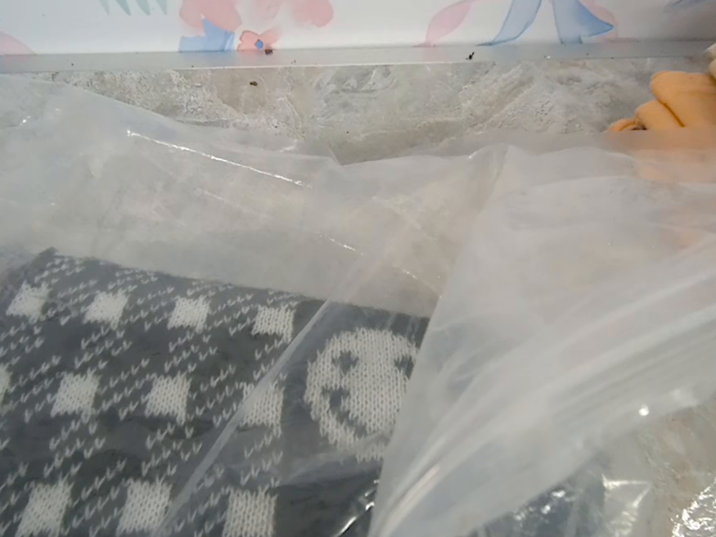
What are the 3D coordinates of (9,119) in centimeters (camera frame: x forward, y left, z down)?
(43.9, 27.8, -11.1)

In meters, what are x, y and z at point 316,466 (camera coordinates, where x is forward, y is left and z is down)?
(0.221, 0.017, 0.074)

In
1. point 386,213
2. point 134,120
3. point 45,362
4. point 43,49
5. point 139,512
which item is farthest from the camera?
point 43,49

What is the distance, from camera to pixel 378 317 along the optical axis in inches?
10.77

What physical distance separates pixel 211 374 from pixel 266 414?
0.099 feet

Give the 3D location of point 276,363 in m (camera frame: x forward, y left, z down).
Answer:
(0.246, 0.036, 0.040)

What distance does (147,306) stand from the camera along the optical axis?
0.26 meters

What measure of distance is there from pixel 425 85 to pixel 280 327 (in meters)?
0.30

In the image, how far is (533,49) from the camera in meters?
0.52

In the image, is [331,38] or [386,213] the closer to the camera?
[386,213]

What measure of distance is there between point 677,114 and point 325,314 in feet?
1.13

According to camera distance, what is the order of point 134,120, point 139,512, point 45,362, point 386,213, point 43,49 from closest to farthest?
point 139,512 → point 45,362 → point 386,213 → point 134,120 → point 43,49

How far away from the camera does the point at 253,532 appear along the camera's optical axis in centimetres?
20.6

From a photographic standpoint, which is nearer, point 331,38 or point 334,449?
point 334,449

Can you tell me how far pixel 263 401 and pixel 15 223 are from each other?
0.27 meters

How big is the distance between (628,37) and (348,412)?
19.78 inches

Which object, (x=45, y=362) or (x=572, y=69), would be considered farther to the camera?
(x=572, y=69)

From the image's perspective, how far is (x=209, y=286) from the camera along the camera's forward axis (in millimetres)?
275

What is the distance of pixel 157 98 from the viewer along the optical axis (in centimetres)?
45.7

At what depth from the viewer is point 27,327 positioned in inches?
9.93

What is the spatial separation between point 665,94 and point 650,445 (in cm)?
26.1

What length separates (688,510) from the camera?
330 mm

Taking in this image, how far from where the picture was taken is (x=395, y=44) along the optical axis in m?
0.52
